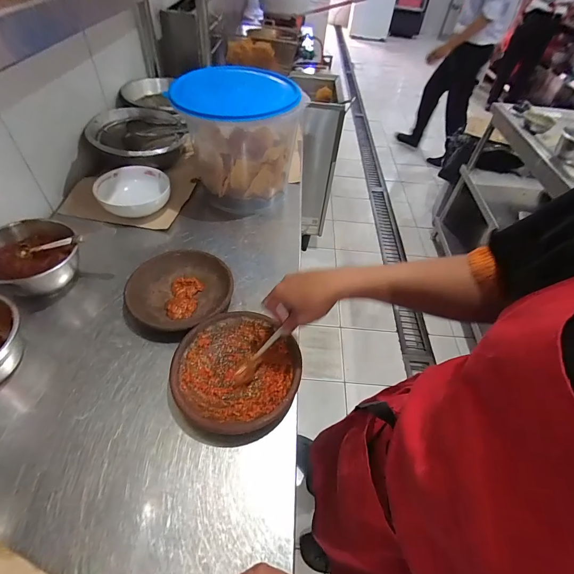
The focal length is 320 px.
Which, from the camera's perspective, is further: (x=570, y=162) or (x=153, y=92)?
(x=570, y=162)

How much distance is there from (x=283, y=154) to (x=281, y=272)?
302 millimetres

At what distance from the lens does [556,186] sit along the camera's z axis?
1.70 meters

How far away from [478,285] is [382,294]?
11.4 cm

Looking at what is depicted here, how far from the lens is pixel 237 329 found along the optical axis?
57.0 centimetres

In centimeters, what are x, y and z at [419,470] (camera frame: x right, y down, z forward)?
(12.2, 16.8, 29.5)

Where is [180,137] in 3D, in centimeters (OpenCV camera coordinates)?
(-30.3, -42.5, 91.3)

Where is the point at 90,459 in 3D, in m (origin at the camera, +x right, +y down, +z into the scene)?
(-0.273, 0.241, 0.448)

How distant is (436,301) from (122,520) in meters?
0.49

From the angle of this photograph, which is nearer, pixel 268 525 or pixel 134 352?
pixel 268 525

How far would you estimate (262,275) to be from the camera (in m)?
0.71

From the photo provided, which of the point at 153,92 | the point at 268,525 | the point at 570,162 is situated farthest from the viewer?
the point at 570,162

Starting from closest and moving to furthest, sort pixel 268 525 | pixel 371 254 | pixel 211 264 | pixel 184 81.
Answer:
pixel 268 525 → pixel 211 264 → pixel 184 81 → pixel 371 254

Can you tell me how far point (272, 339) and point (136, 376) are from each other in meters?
0.23

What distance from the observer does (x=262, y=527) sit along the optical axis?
1.351ft

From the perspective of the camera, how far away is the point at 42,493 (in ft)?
1.38

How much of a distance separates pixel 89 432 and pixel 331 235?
1.96 m

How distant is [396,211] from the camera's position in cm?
250.0

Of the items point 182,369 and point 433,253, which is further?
point 433,253

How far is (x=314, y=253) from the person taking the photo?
6.410 ft

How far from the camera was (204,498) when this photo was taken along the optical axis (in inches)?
17.02

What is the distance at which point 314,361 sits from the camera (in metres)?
1.52

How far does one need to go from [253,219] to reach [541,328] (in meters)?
0.70
